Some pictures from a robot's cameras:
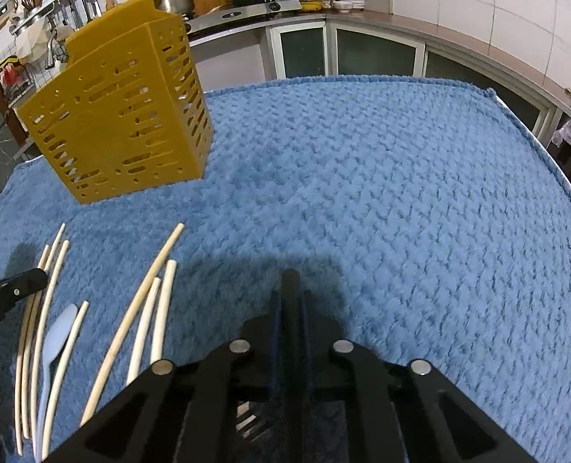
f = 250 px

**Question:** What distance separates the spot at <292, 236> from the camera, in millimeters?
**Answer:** ~150 millimetres.

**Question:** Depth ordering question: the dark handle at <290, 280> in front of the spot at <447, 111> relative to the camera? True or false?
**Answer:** True.

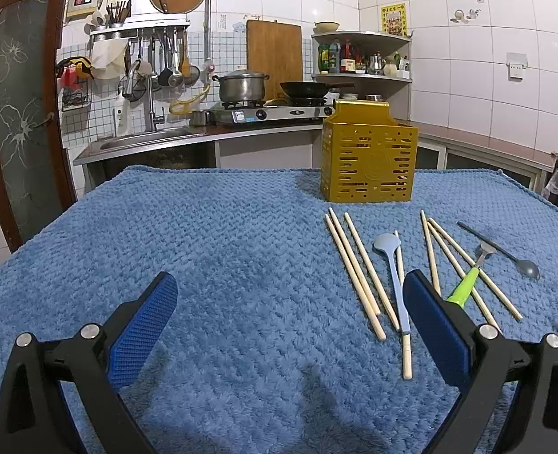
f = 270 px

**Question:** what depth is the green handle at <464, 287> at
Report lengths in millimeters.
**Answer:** ~217 millimetres.

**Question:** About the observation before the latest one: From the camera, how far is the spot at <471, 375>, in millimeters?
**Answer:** ~87 millimetres.

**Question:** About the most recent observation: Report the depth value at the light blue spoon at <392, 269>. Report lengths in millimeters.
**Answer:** ~267 millimetres.

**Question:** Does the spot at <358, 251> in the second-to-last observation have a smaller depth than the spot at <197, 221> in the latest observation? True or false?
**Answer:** True.

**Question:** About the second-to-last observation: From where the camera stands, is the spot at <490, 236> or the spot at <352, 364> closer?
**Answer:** The spot at <352, 364>.

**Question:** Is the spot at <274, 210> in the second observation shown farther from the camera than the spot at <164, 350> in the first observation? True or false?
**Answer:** True.

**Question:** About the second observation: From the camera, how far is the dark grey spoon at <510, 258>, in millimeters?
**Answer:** ~261 millimetres.

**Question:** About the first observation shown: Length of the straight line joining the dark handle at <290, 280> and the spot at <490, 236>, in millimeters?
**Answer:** ~140 millimetres.

